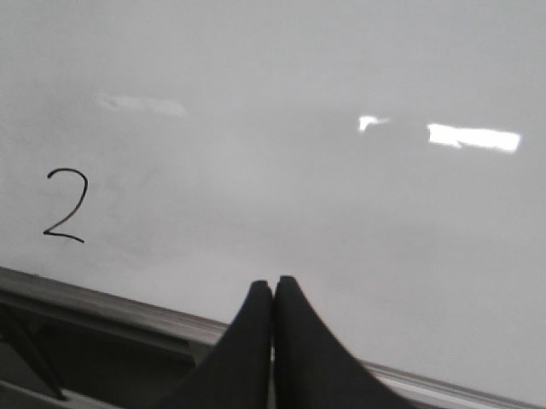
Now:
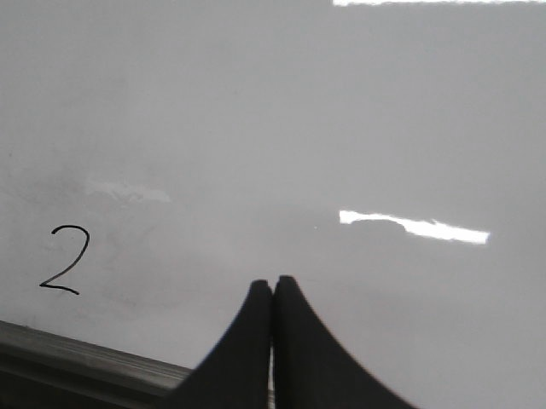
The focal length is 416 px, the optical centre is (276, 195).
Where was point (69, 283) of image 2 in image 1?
[73, 230]
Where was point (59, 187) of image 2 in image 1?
[48, 126]
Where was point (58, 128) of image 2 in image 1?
[38, 56]
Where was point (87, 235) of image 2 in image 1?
[85, 179]
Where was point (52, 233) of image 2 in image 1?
[47, 177]
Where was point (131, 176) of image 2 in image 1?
[125, 111]
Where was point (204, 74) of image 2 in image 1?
out of view
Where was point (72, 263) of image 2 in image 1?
[72, 209]
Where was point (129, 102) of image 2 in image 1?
[113, 20]
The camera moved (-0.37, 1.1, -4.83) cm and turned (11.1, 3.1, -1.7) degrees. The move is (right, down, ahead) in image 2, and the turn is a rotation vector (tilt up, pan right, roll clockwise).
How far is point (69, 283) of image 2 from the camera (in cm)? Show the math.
In image 1: (73, 230)
Lens distortion: small
With the camera's turn undone = (73, 230) rotated by (-11.1, -3.1, 1.7) degrees = (34, 309)
Disparity in x = 34 − 69 = -35 px
Pixels from centre = 34 − 276 = -242 px
Depth = (focal length × move right − pixels from centre × move ahead) ÷ disparity = (416 × (-0.37) − (-242) × (-4.83)) ÷ (-35) = (-153.92 − 1168.86) ÷ (-35) = -1322.78 ÷ (-35) = 37.8 cm
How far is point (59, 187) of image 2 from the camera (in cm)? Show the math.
In image 1: (48, 126)
Lens distortion: small
With the camera's turn undone = (48, 126) rotated by (-11.1, -3.1, 1.7) degrees = (23, 199)
Disparity in x = 23 − 59 = -36 px
Pixels from centre = 23 − 276 = -253 px
Depth = (focal length × move right − pixels from centre × move ahead) ÷ disparity = (416 × (-0.37) − (-253) × (-4.83)) ÷ (-36) = (-153.92 − 1221.99) ÷ (-36) = -1375.91 ÷ (-36) = 38.2 cm
